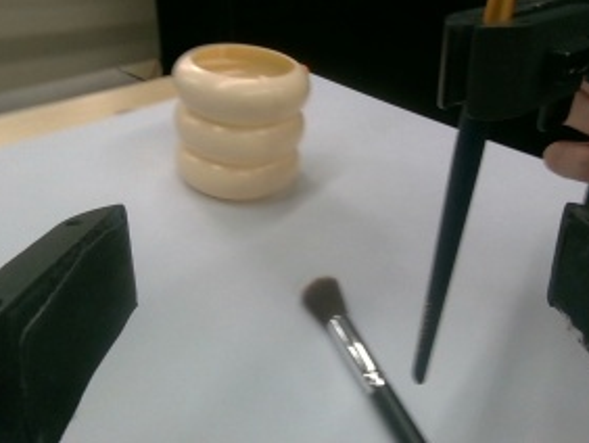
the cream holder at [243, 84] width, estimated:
96mm
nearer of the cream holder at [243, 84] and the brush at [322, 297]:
The brush
